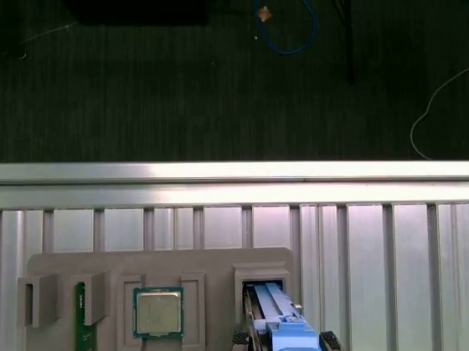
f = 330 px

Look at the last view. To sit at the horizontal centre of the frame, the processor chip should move right.
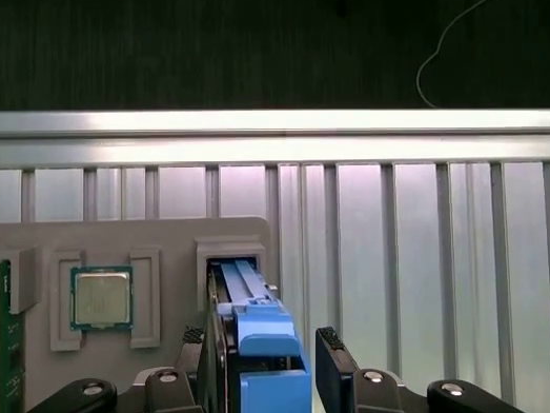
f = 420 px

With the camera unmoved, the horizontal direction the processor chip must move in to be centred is right.
